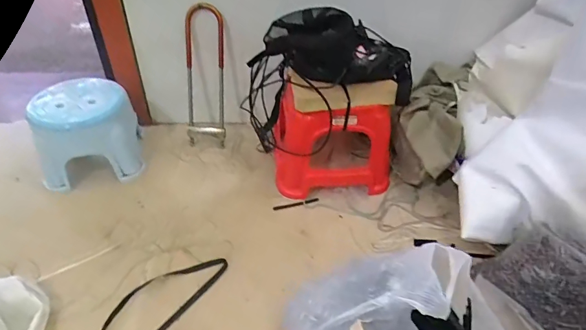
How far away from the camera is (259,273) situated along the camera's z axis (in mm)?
887

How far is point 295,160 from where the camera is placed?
1.00 meters

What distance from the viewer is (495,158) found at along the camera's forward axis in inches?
40.40

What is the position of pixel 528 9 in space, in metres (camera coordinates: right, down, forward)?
(0.699, -0.461, 1.171)

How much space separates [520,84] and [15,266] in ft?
4.52

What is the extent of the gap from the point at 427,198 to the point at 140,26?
0.93 metres

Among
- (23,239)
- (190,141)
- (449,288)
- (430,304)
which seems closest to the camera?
(430,304)

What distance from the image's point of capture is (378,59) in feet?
3.15

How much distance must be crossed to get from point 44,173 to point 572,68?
134.8 cm

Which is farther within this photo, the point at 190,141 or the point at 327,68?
the point at 190,141

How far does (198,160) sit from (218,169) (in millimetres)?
73

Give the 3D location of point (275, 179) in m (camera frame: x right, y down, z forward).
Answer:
(-0.048, 0.041, 1.101)

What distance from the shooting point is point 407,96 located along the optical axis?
1.10 metres

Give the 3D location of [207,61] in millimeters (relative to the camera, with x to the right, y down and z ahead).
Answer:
(-250, -304, 1162)

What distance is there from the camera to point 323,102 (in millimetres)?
896

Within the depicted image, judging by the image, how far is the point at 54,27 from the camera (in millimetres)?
1970

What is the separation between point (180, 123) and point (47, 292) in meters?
0.63

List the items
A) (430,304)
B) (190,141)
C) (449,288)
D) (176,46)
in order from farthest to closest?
(190,141), (176,46), (449,288), (430,304)

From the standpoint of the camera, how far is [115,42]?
3.688ft

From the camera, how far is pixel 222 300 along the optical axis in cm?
82.5

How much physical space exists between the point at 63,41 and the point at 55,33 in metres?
0.06

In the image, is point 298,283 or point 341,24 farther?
point 341,24

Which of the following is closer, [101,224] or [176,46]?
[101,224]
